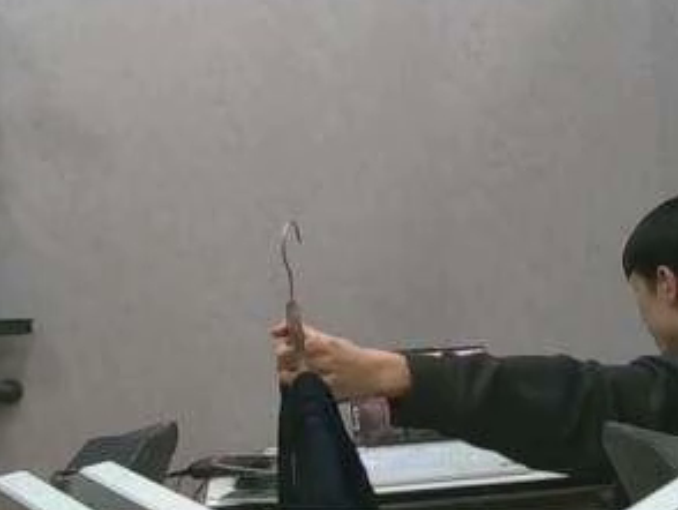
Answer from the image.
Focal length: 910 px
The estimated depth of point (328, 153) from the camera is 2.38 m.
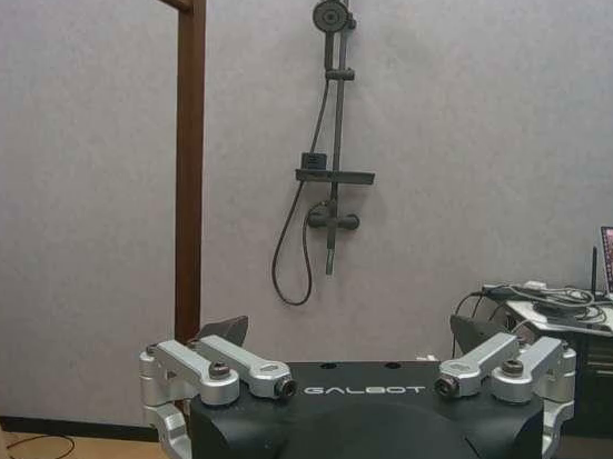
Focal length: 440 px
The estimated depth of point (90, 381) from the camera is 1.83 m.
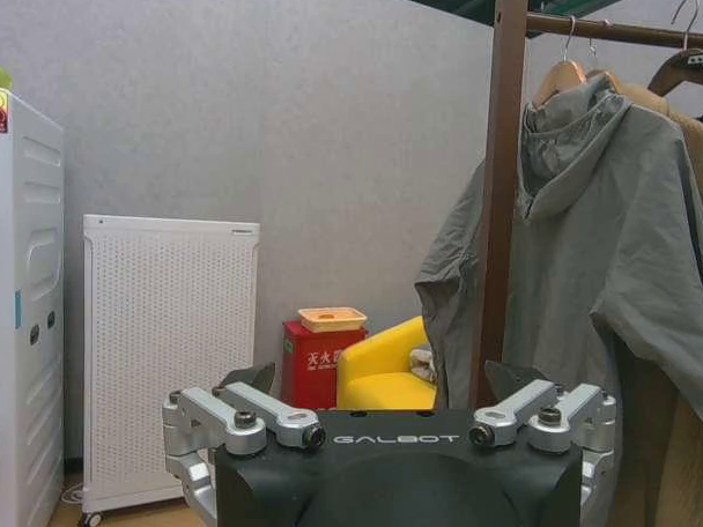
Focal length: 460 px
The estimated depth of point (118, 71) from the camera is 1.80 m.
